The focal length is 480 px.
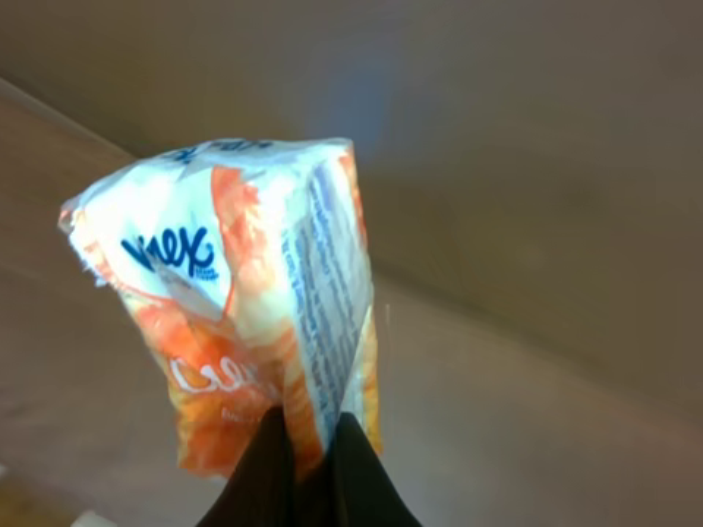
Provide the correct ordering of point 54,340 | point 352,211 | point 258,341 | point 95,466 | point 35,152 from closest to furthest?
point 258,341, point 352,211, point 95,466, point 54,340, point 35,152

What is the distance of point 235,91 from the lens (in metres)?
0.386

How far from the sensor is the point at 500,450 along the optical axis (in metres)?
0.401

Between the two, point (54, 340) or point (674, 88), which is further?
point (54, 340)

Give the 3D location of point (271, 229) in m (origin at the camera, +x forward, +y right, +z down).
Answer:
(0.076, -0.013, -0.006)

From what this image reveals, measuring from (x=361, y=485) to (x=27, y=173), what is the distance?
521 mm

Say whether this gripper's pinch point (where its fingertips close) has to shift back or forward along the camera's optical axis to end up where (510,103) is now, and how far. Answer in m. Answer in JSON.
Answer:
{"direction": "forward", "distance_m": 0.200}

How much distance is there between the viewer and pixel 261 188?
0.076 metres

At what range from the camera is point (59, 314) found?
389mm

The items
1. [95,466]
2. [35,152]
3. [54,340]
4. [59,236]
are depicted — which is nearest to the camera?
[95,466]

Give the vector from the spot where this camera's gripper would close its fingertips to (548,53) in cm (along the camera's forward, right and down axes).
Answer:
(16.8, 11.3, -14.9)

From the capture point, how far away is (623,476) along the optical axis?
0.408m

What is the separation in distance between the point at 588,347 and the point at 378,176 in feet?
0.832

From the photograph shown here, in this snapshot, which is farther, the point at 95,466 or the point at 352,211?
the point at 95,466

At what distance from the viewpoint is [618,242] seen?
0.344 meters

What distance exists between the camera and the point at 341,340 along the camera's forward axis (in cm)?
9.7

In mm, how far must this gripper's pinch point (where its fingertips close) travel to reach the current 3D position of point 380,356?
334

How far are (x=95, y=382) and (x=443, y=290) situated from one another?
31.6cm

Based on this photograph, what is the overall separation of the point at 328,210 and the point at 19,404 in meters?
0.379

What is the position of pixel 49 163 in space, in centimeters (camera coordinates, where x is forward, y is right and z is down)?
(46.3, -30.8, -10.2)

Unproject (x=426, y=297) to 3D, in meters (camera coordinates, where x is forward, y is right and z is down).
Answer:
(0.461, 0.071, 0.033)

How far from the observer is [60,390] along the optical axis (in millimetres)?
360

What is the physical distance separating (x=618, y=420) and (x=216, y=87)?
1.494 feet

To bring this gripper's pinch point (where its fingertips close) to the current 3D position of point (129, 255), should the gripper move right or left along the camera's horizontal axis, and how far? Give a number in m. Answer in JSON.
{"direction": "left", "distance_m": 0.036}

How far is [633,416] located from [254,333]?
463 millimetres

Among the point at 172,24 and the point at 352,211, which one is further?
the point at 172,24

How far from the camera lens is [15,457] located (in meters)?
0.332
